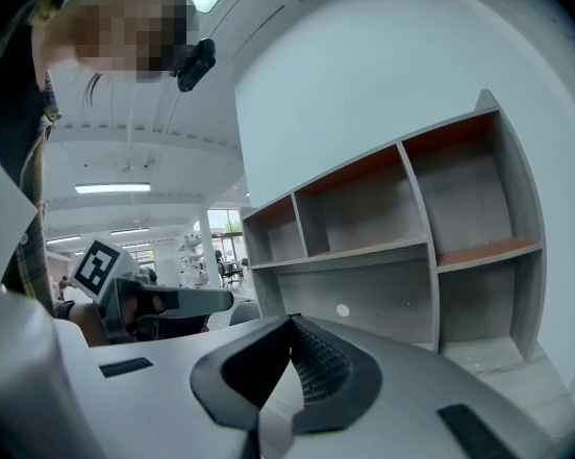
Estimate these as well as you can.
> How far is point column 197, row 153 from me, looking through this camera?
2160 millimeters.
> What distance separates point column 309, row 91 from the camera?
545 millimeters.
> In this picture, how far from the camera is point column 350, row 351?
58 millimeters.
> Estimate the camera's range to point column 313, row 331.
80 millimeters.
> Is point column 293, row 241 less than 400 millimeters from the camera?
No.
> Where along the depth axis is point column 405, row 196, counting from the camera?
366 millimeters.
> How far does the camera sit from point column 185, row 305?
138 millimeters.
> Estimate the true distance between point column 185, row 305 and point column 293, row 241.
538 millimeters.
